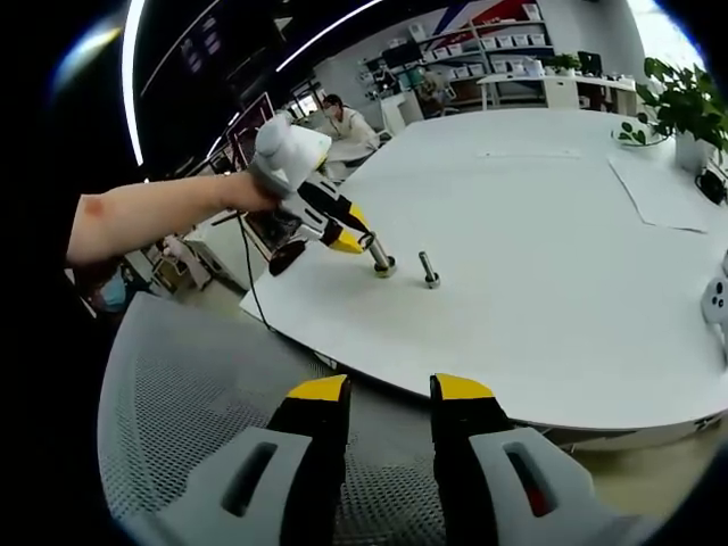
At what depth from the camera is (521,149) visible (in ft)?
1.660

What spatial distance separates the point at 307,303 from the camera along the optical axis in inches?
16.76

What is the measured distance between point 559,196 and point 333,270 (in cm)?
46.1

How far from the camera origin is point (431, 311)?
1.011 ft

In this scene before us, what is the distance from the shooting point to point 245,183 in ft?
0.792

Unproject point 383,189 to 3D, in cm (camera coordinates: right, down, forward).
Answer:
(0.7, -22.5, 62.7)

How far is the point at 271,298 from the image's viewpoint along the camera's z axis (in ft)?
1.615

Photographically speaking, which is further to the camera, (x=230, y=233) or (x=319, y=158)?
(x=230, y=233)

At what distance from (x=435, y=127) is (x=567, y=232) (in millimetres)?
849

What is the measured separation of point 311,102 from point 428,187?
503.0cm

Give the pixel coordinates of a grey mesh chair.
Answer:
[193,387]

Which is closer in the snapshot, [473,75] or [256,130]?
[256,130]

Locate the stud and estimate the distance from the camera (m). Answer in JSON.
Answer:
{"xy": [430, 271], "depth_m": 0.316}

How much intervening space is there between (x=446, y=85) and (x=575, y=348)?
217.16 inches

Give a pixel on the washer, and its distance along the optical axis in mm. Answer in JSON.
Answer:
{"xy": [385, 269], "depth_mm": 380}

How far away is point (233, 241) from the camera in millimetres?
1998

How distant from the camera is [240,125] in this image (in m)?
0.682

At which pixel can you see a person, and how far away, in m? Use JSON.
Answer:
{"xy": [341, 120], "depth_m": 2.028}

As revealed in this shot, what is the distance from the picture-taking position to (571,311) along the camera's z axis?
21.6 centimetres

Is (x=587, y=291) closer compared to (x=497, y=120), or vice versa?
(x=587, y=291)

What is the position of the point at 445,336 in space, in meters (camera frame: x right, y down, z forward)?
(0.077, 0.077, 0.275)
